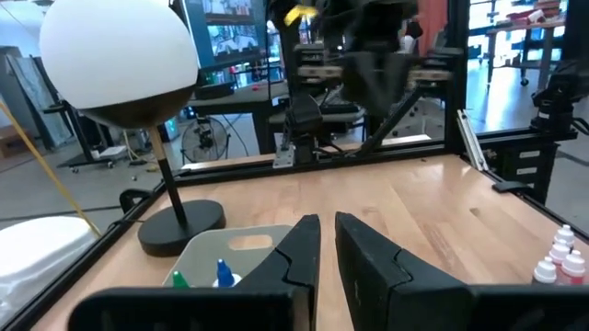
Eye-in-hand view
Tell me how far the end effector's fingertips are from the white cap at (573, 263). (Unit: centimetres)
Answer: 35.2 cm, roughly.
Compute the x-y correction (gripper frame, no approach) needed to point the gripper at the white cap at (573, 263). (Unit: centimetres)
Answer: The gripper should go 27.8 cm right and 14.3 cm down.
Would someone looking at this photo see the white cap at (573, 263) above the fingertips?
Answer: No.
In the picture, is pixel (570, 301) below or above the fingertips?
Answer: In the picture, pixel (570, 301) is below the fingertips.
